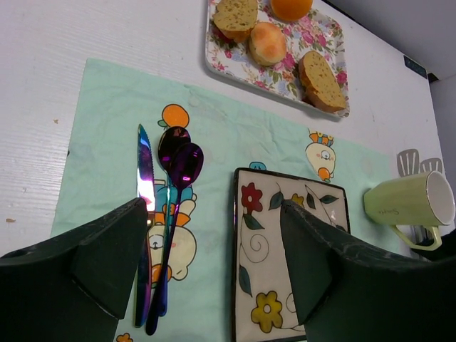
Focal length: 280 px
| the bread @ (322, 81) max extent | 0.105m |
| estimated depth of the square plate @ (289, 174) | 0.399m |
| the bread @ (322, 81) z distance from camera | 0.462m |
